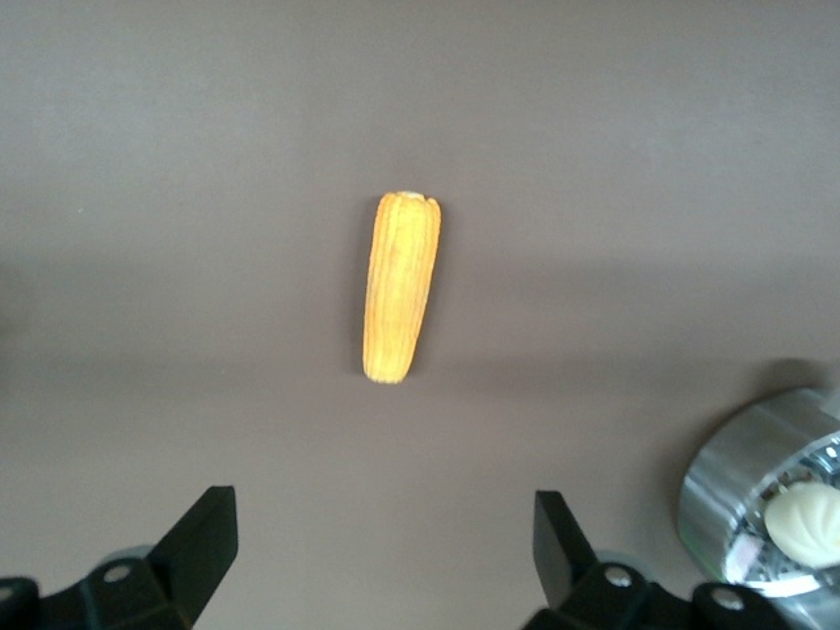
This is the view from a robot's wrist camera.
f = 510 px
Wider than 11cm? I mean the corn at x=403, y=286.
no
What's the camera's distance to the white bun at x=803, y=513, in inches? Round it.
19in
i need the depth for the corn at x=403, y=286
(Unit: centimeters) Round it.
39cm
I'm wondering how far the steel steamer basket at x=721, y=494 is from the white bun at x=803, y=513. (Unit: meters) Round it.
0.10m
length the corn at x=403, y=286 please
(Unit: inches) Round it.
6in
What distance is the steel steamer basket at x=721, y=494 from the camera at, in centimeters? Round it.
44cm
